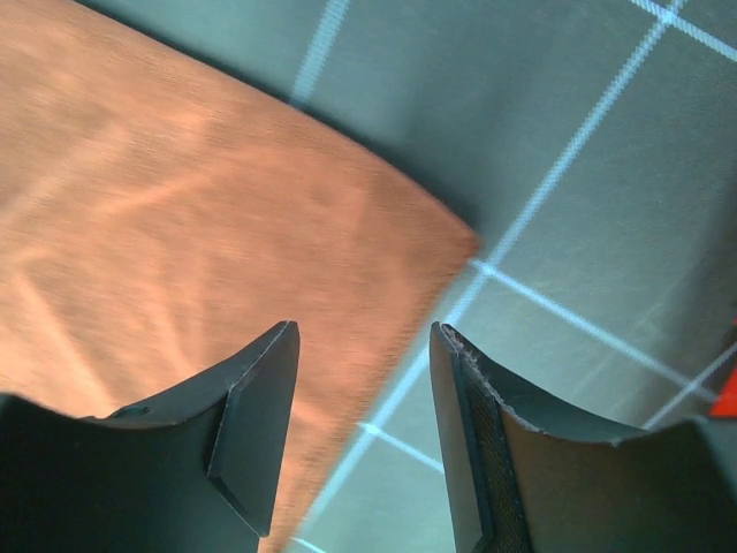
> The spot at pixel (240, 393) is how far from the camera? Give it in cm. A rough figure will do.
8 cm
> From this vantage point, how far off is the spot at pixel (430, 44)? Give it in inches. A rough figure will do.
7 in
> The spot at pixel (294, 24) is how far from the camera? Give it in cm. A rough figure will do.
17 cm
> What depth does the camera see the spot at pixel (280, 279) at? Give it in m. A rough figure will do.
0.22 m
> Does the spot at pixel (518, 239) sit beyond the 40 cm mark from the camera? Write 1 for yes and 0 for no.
0
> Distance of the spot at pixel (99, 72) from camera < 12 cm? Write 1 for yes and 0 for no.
0
